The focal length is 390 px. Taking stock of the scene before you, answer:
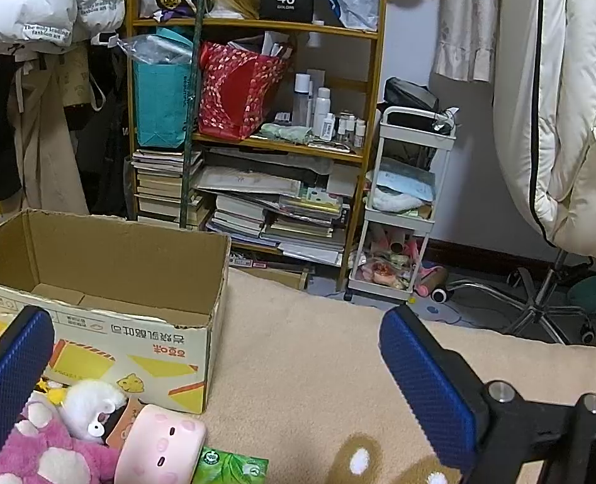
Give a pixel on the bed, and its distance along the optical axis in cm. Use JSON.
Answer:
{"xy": [313, 365], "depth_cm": 40.2}

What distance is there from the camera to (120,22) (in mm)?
830

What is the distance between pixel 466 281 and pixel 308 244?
0.53 m

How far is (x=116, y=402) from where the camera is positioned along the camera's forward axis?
0.28 meters

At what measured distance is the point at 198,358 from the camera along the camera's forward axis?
0.928 feet

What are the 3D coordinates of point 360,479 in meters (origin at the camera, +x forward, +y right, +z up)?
(0.290, 0.064, -0.205)

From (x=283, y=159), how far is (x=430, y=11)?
675 millimetres

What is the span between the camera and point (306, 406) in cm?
35.3

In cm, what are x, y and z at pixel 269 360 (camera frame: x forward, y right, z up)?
(39.6, -2.6, -12.5)

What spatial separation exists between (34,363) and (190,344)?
0.20m

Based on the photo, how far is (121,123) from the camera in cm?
111.3

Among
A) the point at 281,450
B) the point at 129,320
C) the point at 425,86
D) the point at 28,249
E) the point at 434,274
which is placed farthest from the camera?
the point at 434,274

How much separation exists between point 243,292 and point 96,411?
0.26 m

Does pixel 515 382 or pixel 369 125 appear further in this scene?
pixel 369 125

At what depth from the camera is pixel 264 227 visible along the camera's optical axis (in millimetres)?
1166

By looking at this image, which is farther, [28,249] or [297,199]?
[297,199]

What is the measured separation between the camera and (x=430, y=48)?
1.08m

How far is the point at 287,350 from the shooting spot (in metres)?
0.41

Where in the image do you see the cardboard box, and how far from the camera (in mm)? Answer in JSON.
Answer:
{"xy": [118, 277], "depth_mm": 410}
